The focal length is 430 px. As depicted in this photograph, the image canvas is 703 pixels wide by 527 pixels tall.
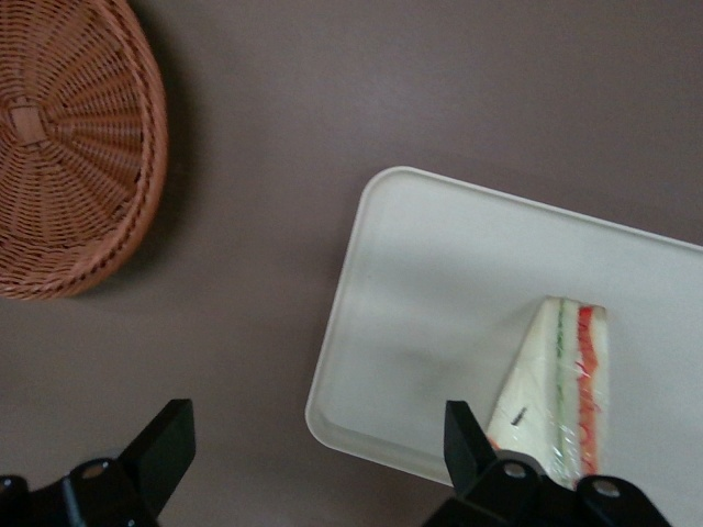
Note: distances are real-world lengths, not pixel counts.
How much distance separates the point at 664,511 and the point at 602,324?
19.2cm

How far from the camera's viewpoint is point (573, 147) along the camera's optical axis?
1.066 ft

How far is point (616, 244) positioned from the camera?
33.4cm

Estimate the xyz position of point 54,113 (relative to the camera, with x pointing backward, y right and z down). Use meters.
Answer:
(-0.360, -0.255, -0.132)

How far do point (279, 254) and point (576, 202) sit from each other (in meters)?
0.247

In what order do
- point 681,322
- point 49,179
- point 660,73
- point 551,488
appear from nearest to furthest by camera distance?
point 551,488 → point 660,73 → point 681,322 → point 49,179

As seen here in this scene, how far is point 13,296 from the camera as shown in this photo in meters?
0.362

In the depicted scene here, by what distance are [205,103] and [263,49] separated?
65 millimetres

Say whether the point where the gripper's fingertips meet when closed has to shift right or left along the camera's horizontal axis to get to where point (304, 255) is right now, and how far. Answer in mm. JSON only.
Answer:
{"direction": "left", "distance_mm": 31}

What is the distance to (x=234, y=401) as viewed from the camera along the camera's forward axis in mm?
416

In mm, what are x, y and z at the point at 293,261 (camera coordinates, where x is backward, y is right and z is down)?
(-376, -54, -6)

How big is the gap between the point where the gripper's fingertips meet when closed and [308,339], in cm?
23.0

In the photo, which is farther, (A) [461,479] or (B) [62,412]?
(B) [62,412]

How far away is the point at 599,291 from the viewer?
0.344m

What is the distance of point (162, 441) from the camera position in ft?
0.404

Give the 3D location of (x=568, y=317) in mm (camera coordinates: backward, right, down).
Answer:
(-342, 173, 39)

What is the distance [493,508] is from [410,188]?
0.927ft

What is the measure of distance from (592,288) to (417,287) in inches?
5.54

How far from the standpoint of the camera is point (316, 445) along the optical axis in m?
0.413

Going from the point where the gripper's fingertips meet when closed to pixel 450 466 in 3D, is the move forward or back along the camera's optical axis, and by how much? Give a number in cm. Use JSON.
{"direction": "back", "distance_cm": 2.8}

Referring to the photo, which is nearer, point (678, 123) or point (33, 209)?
point (678, 123)

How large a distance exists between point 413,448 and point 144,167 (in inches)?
13.11

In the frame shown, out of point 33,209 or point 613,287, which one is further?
point 33,209

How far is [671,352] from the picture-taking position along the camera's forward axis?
34.6 centimetres

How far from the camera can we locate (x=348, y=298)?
0.374m

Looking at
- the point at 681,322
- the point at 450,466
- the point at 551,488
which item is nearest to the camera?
the point at 551,488

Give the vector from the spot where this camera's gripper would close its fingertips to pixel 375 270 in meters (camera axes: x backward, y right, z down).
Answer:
(-0.203, 0.030, -0.051)
